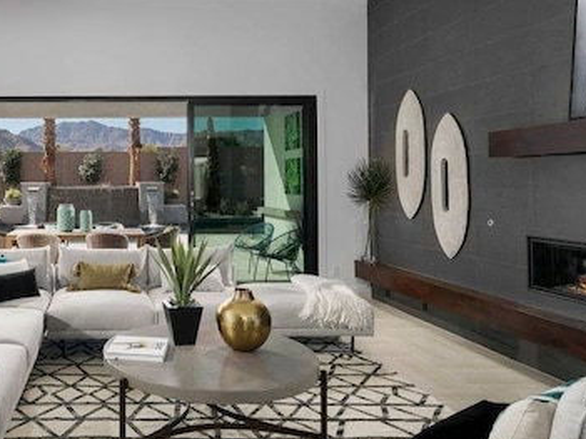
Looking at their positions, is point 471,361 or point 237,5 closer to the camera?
point 471,361

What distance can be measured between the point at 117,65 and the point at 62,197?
25.1 feet

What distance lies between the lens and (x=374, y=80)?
7390 mm

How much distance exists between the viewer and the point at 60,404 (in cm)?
386

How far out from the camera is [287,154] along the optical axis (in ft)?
25.0

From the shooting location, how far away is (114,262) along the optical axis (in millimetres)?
5432

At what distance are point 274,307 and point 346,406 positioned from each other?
48.1 inches

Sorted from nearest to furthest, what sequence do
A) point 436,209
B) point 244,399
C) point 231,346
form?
1. point 244,399
2. point 231,346
3. point 436,209

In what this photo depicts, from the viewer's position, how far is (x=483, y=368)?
4765 mm

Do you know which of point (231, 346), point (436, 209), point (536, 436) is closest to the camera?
point (536, 436)

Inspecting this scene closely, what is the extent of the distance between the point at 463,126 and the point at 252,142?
8.70 feet

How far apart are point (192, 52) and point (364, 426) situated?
4.95m

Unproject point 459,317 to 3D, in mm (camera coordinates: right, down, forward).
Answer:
(1360, 803, 5704)

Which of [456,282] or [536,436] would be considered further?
[456,282]

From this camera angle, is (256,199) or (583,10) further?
(256,199)

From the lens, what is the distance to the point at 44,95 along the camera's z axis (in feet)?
23.8

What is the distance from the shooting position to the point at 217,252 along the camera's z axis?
222 inches

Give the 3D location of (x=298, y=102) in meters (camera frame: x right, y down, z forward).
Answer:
(0.05, -1.27, 7.55)

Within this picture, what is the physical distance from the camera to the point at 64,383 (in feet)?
14.1

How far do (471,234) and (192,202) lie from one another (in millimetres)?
3216

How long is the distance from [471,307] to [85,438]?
117 inches

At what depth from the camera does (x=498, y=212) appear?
16.7 ft

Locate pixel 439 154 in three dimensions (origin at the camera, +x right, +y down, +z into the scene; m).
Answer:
(1.23, -0.55, 5.86)
